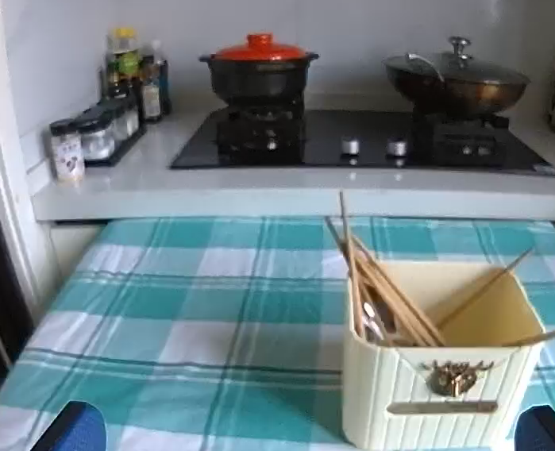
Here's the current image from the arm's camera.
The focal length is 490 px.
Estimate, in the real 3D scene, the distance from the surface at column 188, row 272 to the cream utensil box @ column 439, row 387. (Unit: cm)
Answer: 41.9cm
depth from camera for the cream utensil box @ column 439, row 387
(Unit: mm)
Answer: 356mm
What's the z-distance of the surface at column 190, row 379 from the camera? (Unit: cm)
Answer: 49.4cm
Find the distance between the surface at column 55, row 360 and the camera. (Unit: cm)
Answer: 52.0cm
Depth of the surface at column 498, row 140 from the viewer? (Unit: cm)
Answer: 96.3cm
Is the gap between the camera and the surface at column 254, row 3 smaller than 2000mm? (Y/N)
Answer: Y
